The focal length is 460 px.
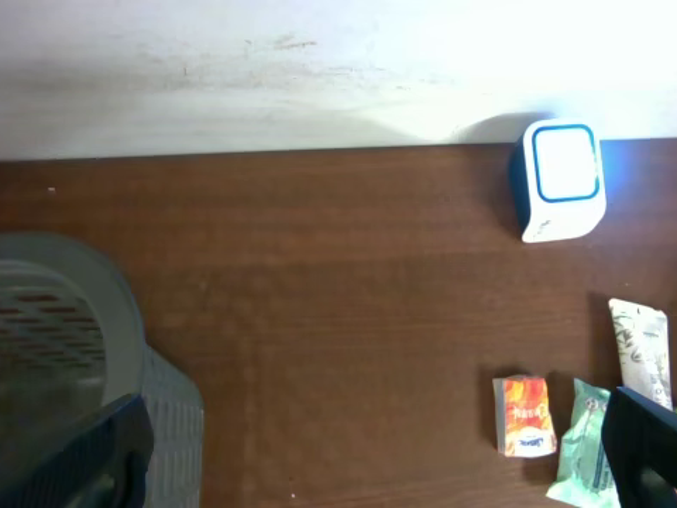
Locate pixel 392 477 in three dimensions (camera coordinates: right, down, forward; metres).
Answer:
(0.056, 0.227, 0.459)

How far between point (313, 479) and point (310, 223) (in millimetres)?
281

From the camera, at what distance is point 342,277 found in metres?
0.537

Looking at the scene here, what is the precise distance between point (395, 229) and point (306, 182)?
127 mm

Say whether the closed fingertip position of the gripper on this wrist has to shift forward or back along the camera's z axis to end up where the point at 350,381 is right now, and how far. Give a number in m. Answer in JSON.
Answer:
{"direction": "forward", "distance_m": 0.399}

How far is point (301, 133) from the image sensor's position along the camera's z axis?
56.8cm

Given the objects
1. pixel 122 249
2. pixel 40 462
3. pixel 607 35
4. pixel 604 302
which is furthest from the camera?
pixel 122 249

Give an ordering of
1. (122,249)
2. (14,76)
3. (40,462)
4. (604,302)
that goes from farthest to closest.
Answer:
(122,249) → (604,302) → (14,76) → (40,462)

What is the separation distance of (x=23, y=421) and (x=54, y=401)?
32 mm

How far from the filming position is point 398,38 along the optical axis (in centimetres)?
43.0

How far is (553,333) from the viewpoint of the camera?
19.80 inches

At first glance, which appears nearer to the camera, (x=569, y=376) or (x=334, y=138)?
(x=569, y=376)

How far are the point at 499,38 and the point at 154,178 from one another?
1.414 ft

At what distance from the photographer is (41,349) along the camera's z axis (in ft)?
1.367

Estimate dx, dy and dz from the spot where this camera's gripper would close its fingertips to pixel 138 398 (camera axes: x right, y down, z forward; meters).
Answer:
(-0.048, -0.005, 0.001)

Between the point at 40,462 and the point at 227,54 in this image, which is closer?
the point at 40,462

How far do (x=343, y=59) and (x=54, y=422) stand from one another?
45.7 centimetres

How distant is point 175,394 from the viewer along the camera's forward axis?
1.237 feet

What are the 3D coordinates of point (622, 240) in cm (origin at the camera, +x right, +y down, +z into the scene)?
(35.6, -1.7, 54.0)

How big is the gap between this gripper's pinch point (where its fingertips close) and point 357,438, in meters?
0.410

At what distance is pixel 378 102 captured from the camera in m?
0.516

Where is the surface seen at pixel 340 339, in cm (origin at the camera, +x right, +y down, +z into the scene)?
(0.4, 9.5, 51.1)

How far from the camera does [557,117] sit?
545 millimetres

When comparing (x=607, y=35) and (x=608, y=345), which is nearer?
(x=607, y=35)

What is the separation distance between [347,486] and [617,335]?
1.094 ft

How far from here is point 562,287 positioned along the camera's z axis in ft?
1.713

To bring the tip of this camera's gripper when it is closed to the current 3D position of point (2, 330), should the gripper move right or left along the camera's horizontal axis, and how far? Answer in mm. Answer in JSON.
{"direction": "left", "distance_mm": 252}
